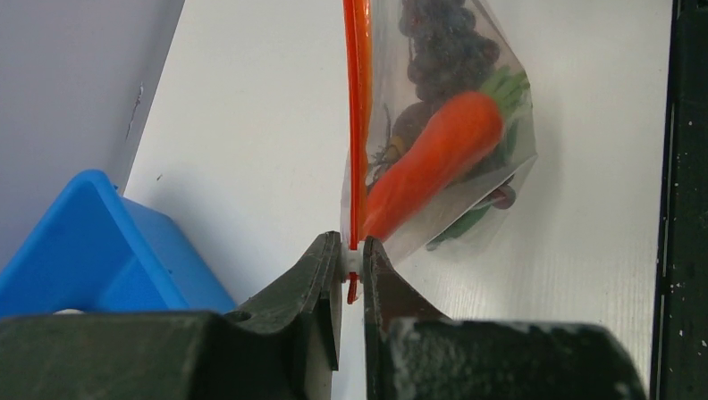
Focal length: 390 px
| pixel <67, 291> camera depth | 54.2 centimetres |
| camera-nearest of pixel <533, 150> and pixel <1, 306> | pixel <533, 150> |
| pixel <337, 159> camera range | 47.5 centimetres |
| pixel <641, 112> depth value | 34.9 centimetres |
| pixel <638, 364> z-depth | 30.7 centimetres |
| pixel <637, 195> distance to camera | 33.5 centimetres |
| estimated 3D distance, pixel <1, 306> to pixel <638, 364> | 70.2 centimetres |
